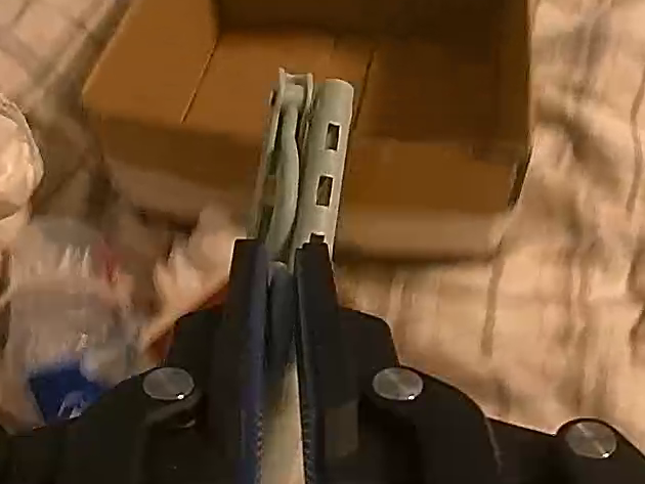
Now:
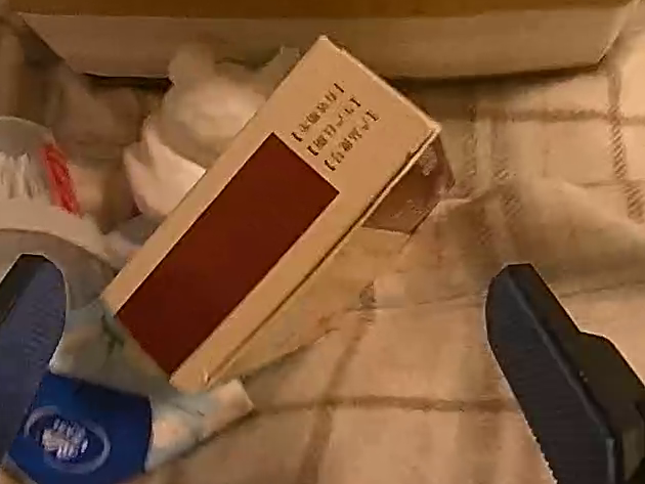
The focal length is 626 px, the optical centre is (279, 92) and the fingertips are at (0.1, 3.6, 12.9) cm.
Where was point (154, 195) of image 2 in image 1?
[171, 292]
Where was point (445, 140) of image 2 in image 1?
[368, 293]
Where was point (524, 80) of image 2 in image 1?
[432, 262]
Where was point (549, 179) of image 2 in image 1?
[433, 327]
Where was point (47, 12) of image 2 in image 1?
[121, 163]
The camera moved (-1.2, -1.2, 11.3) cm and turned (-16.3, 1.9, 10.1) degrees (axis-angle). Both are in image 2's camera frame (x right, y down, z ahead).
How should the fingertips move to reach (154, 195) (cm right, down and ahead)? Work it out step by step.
Match in image 1: (171, 292)
Lens distortion: too large to triangulate
Depth ≈ 19.1 cm
Right of the camera = (x − centre x) × depth / focal length = (154 − 279) × 19.1 / 626 = -3.8 cm
Down from the camera = (y − centre y) × depth / focal length = (195 − 92) × 19.1 / 626 = 3.1 cm
From the fingertips = (right, down, depth) − fingertips = (-3.8, 3.1, 19.1) − (0.1, 3.6, 12.9) = (-3.9, -0.5, 6.2) cm
Between the fingers? no
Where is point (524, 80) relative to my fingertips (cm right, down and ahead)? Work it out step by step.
Match in image 1: (432, 262)
Lens distortion: large, but it mostly cancels out here
With the camera's turn undone = (432, 262) rotated by (16.3, -1.9, -10.1) degrees = (417, 54)
Shift in x = 417 − 524 = -107 px
Pixels from centre = 417 − 279 = 138 px
Depth = (focal length × move right − pixels from centre × move ahead) / shift = (626 × (-1.2) − 138 × 11.3) / (-107) = (-751.2 − 1559.4) / (-107) = -2310.6 / (-107) = 21.6 cm
Right of the camera ≈ 8.9 cm
Down from the camera ≈ -0.4 cm
From the fingertips = (right, down, depth) − fingertips = (8.9, -0.4, 21.6) − (0.1, 3.6, 12.9) = (8.8, -4.0, 8.7) cm
Between the fingers? no
